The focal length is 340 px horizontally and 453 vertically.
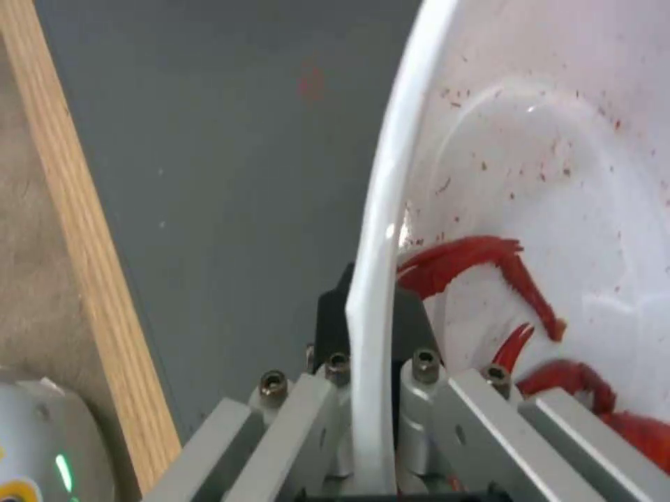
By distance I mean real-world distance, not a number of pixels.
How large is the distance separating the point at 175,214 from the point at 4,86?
1.189m

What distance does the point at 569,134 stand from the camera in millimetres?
161

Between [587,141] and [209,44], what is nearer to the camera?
[587,141]

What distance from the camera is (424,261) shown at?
0.150 metres

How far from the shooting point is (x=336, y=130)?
20.5 cm

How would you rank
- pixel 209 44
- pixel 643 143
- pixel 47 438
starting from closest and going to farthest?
1. pixel 643 143
2. pixel 209 44
3. pixel 47 438

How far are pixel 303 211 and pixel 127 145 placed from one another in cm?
10.1

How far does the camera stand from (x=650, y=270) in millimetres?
169

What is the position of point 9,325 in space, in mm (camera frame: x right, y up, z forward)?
(-828, -137, 846)

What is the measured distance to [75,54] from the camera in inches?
7.58

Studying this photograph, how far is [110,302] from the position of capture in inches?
6.72

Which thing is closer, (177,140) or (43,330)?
(177,140)

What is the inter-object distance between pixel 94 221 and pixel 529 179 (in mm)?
222

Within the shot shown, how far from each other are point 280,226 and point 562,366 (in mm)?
153

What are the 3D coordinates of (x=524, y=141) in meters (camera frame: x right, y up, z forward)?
(0.088, 0.039, 0.159)

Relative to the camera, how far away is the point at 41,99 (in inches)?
7.31

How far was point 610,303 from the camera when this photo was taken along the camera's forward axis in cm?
17.0

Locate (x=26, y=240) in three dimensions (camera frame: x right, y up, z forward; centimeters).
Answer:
(-82.0, 2.5, 88.4)

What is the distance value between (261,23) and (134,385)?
0.173 metres

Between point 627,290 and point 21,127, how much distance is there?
130.6cm

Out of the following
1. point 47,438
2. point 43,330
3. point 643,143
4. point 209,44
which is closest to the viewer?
point 643,143

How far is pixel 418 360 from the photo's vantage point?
9.4cm

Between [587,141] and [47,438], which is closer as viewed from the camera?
[587,141]
